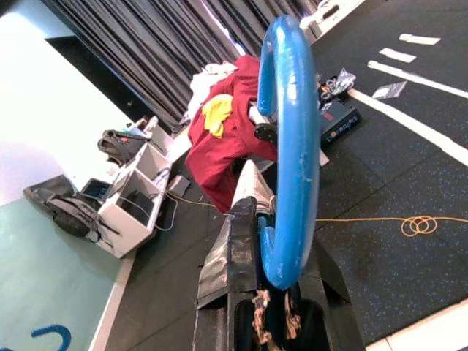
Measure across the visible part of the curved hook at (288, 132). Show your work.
Physical size ≈ 5.5 cm
Edge pixels: (287, 16), (290, 285)
Apparent size = √((290 - 287)² + (285 - 16)²) = 269 px
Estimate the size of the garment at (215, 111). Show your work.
Physical size ≈ 17.4 cm
Edge pixels: (209, 129), (223, 94)
Apparent size = √((223 - 209)² + (129 - 94)²) = 38 px
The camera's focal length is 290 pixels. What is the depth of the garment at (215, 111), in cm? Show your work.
Depth = focal length · physical size / apparent size = 290 · 17.4 / 38 = 132.8 cm
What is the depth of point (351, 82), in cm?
157.2
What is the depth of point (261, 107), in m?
0.110
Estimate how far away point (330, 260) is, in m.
0.072
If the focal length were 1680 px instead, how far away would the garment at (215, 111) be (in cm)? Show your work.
Depth = focal length · physical size / apparent size = 1680 · 17.4 / 38 = 769.3 cm
